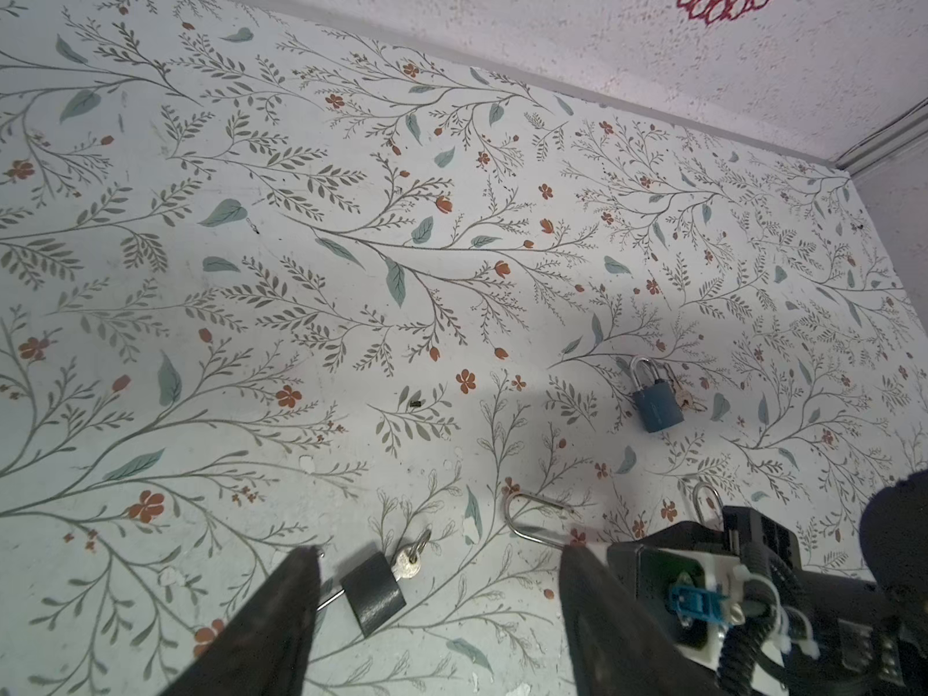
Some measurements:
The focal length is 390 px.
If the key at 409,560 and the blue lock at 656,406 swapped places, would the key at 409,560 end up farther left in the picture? no
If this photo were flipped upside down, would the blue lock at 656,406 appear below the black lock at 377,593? yes
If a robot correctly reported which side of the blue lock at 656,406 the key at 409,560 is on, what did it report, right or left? left
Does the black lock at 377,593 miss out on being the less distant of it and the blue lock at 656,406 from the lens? no
